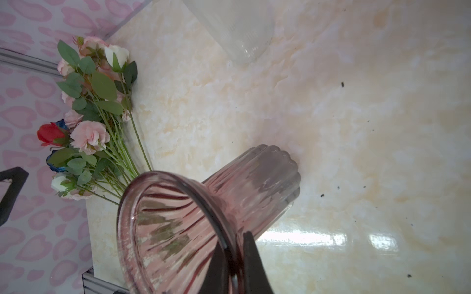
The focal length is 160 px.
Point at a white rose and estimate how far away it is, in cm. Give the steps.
Pixel: (59, 178)
Endpoints: (58, 191), (59, 173)
Size in pixels = sqrt((59 - 58)^2 + (191 - 173)^2) = 18 px
Physical size: about 5.0 cm
Distance from the camera = focal length * physical size / size in pixels = 160 * 5.0 / 18 = 44.4 cm
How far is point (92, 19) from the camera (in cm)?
46.4
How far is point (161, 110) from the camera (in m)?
0.399
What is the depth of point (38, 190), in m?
0.558
